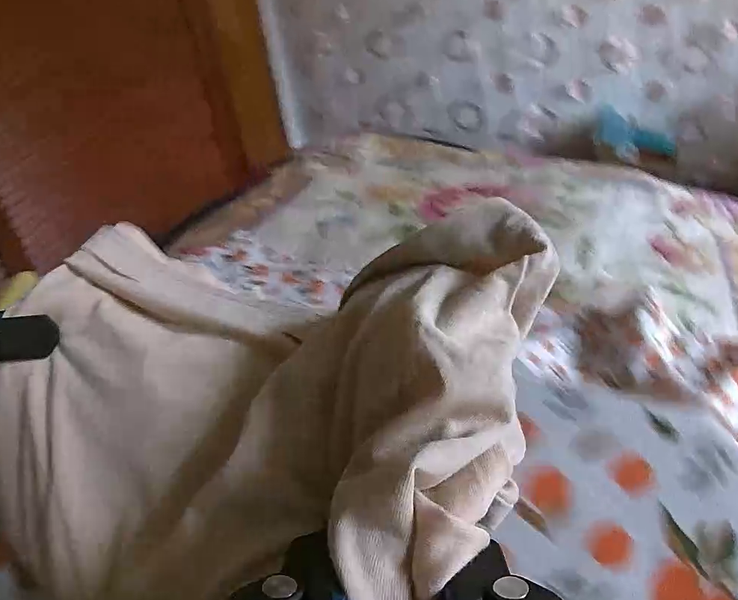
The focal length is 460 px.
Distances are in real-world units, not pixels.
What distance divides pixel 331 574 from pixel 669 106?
1.962 meters

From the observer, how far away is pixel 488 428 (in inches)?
3.95

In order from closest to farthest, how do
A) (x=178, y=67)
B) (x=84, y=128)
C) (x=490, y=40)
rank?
(x=84, y=128)
(x=178, y=67)
(x=490, y=40)

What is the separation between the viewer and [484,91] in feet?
5.832

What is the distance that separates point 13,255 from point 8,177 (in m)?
0.153

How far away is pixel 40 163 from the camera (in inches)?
29.59

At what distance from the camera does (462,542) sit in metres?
0.078

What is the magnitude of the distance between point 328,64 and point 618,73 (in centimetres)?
122.4

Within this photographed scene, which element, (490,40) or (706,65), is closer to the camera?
(706,65)

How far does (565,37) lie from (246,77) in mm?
1322

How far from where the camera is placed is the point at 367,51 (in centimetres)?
187.9

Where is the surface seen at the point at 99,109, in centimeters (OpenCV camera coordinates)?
(-57.6, -44.2, 85.5)

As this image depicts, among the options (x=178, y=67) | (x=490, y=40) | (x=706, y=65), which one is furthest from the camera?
(x=490, y=40)

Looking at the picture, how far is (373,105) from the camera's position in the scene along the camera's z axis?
202.7cm

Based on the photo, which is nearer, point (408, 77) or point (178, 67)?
point (178, 67)

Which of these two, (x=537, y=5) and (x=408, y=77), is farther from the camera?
(x=408, y=77)

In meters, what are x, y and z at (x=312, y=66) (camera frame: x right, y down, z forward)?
(-0.264, -1.101, 2.024)

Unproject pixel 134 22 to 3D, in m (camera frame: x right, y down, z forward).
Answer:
(-0.531, -0.670, 0.862)

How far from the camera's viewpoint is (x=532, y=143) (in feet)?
5.931

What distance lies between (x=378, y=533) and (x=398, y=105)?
2.104 m

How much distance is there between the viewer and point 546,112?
5.622 ft

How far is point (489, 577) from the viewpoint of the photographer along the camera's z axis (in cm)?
7.2

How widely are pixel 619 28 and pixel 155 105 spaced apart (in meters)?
1.560
